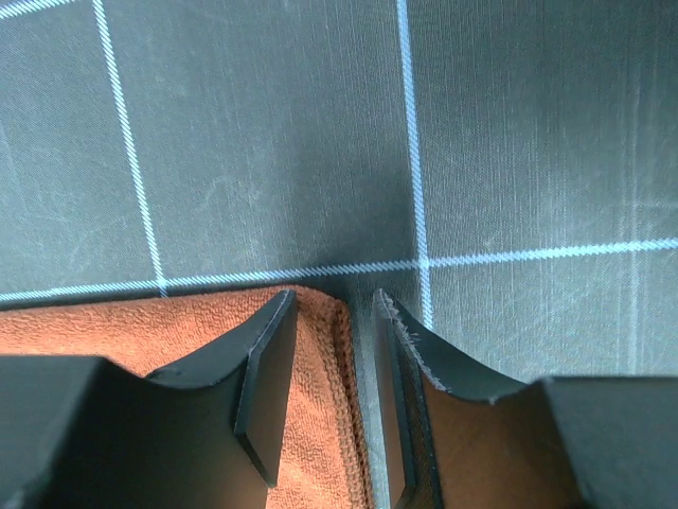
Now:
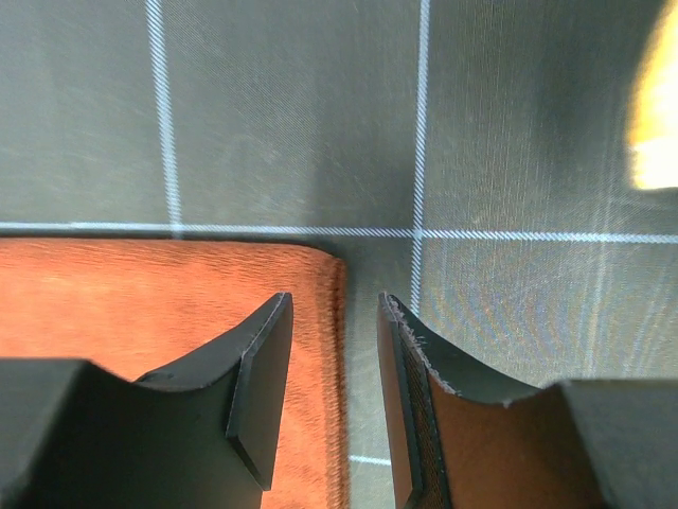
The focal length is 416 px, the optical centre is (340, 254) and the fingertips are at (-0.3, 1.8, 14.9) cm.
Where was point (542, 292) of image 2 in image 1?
[570, 313]
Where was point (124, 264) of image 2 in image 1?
[110, 330]
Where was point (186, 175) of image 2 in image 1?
[166, 226]
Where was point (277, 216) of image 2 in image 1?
[267, 261]
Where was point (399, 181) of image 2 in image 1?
[397, 208]
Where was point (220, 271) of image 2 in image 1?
[214, 327]
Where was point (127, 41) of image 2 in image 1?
[86, 92]
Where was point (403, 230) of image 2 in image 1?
[407, 262]
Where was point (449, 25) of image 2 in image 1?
[432, 33]
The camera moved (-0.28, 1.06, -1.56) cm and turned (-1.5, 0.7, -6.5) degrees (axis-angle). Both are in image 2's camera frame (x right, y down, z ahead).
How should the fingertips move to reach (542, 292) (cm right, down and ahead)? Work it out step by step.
Same point in image 1: (570, 313)
Lens distortion: small
Corrected for the turn = (570, 313) rotated by (1.5, -0.7, 6.5) degrees = (555, 327)
Shift in y = 327 − 292 = 35 px
Pixels from centre = 327 − 254 = 73 px
Depth = (focal length × move down − pixels from centre × move ahead) ÷ shift = (416 × 1.06 − 73 × (-1.56)) ÷ 35 = (440.96 − (-113.88)) ÷ 35 = 554.84 ÷ 35 = 15.9 cm
Right of the camera = (x − centre x) × depth ÷ focal length = (542 − 340) × 15.9 ÷ 416 = 7.7 cm
Down from the camera = (y − centre y) × depth ÷ focal length = (292 − 254) × 15.9 ÷ 416 = 1.5 cm
From the fingertips = (right, down, depth) − fingertips = (7.7, 1.5, 15.9) − (-0.3, 1.8, 14.9) = (8.0, -0.3, 1.0) cm
Between the fingers? no
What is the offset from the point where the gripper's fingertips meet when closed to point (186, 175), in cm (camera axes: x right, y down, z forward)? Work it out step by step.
Same point in image 1: (166, 226)
Lens distortion: small
Corrected for the turn = (166, 226) rotated by (1.5, -0.7, 6.5) degrees = (164, 195)
Shift in x = 164 − 186 = -22 px
Pixels from centre = 164 − 340 = -176 px
Depth = (focal length × move right − pixels from centre × move ahead) ÷ shift = (416 × (-0.28) − (-176) × (-1.56)) ÷ (-22) = (-116.48 − 274.56) ÷ (-22) = -391.04 ÷ (-22) = 17.8 cm
Right of the camera = (x − centre x) × depth ÷ focal length = (186 − 340) × 17.8 ÷ 416 = -6.6 cm
Down from the camera = (y − centre y) × depth ÷ focal length = (175 − 254) × 17.8 ÷ 416 = -3.4 cm
From the fingertips = (right, down, depth) − fingertips = (-6.6, -3.4, 17.8) − (-0.3, 1.8, 14.9) = (-6.3, -5.2, 2.9) cm
Between the fingers? no
